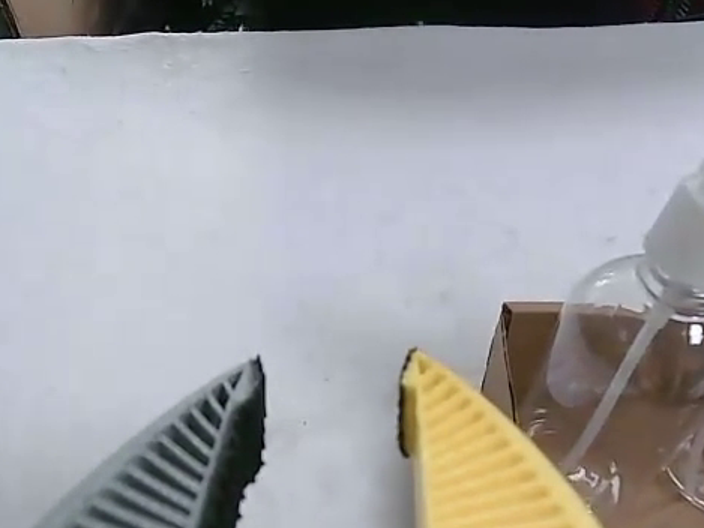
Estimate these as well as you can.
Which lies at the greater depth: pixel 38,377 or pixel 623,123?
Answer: Pixel 623,123
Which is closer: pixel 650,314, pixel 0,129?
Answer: Pixel 650,314
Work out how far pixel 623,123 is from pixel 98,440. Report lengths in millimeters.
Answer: 290mm
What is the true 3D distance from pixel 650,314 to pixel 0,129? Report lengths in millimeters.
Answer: 343mm
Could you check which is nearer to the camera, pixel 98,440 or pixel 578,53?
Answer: Pixel 98,440
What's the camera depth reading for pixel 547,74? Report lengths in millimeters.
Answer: 390mm
